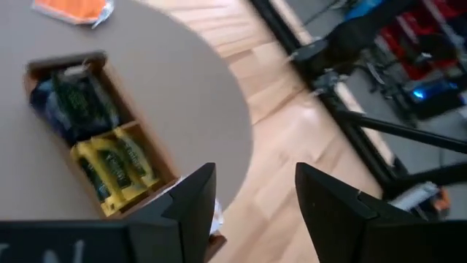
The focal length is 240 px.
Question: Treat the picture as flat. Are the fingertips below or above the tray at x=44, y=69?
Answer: below

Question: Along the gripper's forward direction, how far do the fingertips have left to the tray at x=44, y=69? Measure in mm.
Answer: 124

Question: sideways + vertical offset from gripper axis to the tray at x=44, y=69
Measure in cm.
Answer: 18.6 to the left, 3.7 up

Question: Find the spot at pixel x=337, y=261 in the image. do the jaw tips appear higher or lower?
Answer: higher

